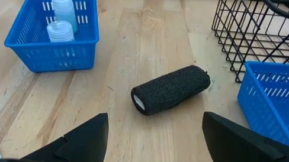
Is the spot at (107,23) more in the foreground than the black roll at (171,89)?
no
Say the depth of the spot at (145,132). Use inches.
8.9 inches
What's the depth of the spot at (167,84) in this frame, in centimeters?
24.0 centimeters
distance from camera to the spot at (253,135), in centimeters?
7.5 centimeters
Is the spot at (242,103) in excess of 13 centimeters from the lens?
yes
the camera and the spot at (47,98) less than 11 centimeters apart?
no
